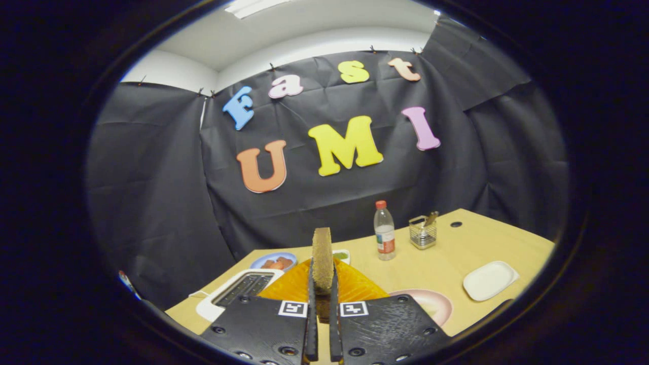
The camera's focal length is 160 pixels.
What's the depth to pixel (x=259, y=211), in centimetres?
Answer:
84.5 centimetres.
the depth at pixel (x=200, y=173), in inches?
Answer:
31.0 inches.
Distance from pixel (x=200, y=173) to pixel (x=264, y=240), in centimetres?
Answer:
63.6 centimetres.
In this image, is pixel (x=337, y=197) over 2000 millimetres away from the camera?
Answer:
No.
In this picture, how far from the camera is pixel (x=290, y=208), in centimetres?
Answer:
85.0 centimetres.
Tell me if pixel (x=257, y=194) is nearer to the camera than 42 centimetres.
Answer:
No.
